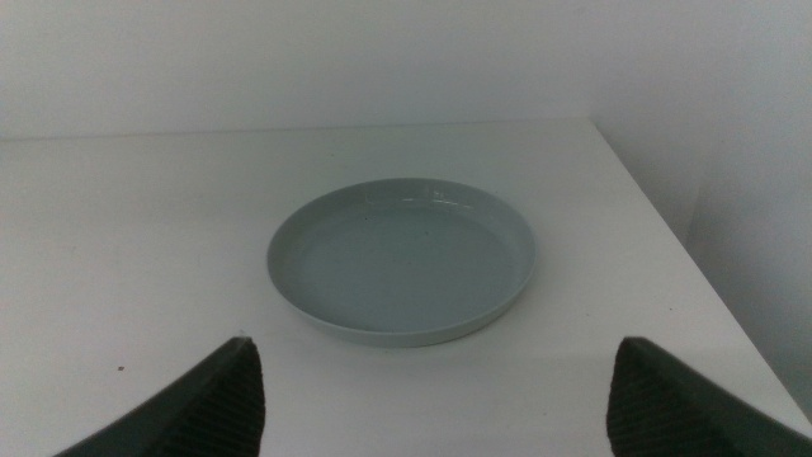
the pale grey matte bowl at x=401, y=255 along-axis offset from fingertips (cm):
28
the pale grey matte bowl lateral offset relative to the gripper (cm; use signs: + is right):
-1
